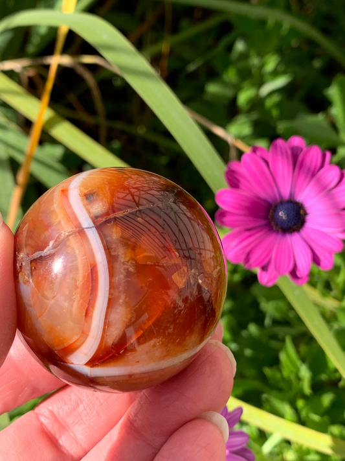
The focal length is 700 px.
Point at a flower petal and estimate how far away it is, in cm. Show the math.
Location: (281, 166)
Endpoints: (278, 139), (286, 200)
Size in pixels = √((286 − 278)² + (200 − 139)²) = 62 px
True size ≈ 2.3 cm
Distance from the camera = focal length × true size ÷ size in pixels = 700 × 2.3 ÷ 62 = 26.0 cm
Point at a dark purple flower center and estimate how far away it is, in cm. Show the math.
Location: (287, 216)
Endpoints: (269, 216), (305, 214)
Size in pixels = √((305 − 269)² + (216 − 214)²) = 36 px
True size ≈ 1.4 cm
Distance from the camera = focal length × true size ÷ size in pixels = 700 × 1.4 ÷ 36 = 27.2 cm
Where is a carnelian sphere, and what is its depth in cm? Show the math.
Location: (118, 279)
Endpoints: (112, 390), (122, 168)
Size in pixels = √((122 − 112)² + (390 − 168)²) = 222 px
True size ≈ 6.3 cm
Distance from the camera = focal length × true size ÷ size in pixels = 700 × 6.3 ÷ 222 = 19.9 cm
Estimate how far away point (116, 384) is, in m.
0.20
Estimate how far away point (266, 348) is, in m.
0.31
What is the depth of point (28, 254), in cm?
20.3
